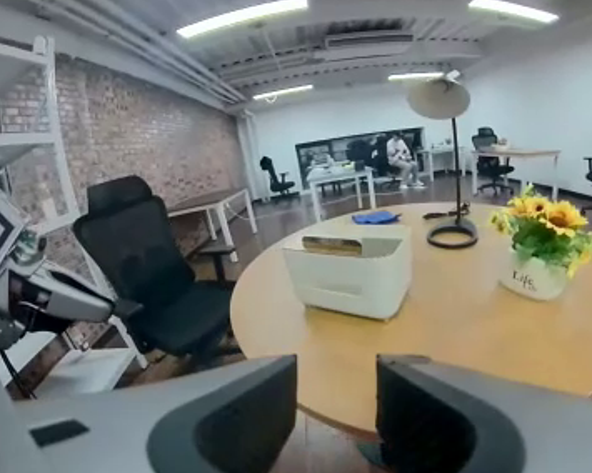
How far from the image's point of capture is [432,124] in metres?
4.94

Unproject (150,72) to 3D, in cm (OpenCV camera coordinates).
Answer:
(-183.4, -196.5, 261.2)

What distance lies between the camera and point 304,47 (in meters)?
3.58

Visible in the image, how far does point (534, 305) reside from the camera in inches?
11.54

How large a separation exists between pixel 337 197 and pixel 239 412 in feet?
17.22

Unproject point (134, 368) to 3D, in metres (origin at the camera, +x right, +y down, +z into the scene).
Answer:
(-1.048, 0.829, 1.403)

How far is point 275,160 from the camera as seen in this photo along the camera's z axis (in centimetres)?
581.5

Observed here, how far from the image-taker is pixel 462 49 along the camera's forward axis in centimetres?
331.2

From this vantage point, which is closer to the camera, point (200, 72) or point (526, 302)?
point (526, 302)

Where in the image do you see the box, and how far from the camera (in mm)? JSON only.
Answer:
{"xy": [344, 272], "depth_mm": 368}

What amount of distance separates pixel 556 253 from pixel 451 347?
0.713ft

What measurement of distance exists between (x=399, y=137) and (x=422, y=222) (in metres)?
5.24

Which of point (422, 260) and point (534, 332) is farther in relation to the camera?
point (422, 260)

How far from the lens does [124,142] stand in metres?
2.29

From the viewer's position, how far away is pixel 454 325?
0.32m

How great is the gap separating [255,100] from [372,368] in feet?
19.57

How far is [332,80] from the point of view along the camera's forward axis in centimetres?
488.3

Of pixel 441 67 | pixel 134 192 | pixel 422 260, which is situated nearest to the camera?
pixel 422 260
